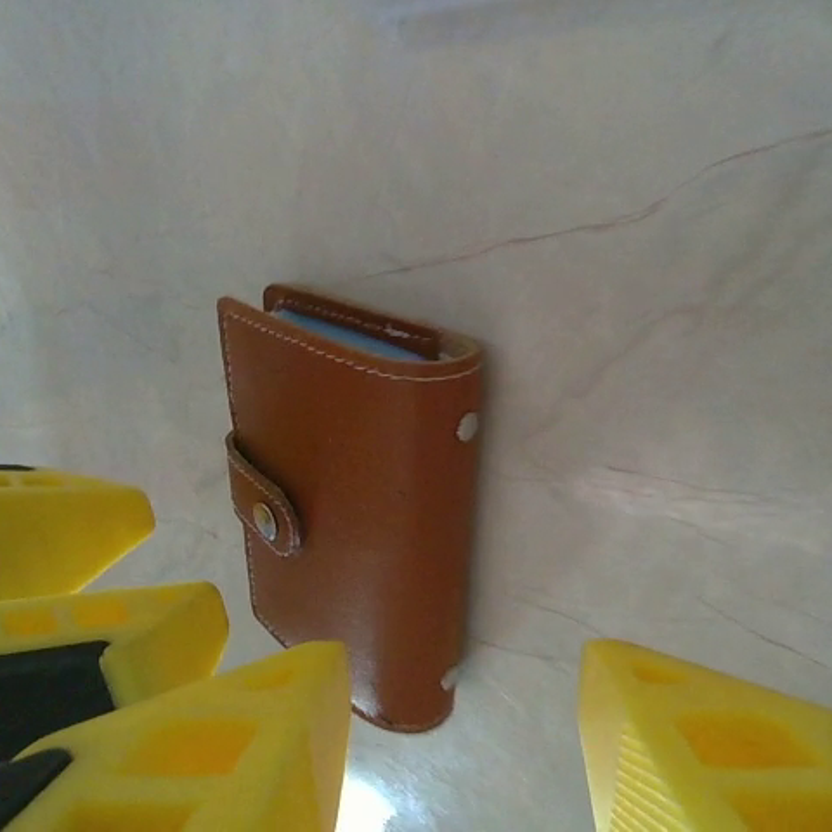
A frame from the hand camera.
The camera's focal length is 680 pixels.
Prompt: Please give the horizontal and the vertical move that line up the jaws with the reddish-brown leather card holder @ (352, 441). (Unit: mm) Return JSON. Use signs: + is right and down.
Response: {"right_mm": -24, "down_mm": -1}

Prompt: Still short of the reddish-brown leather card holder after the jaws advance 40 mm straight ahead? Return JSON.
Response: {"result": true}

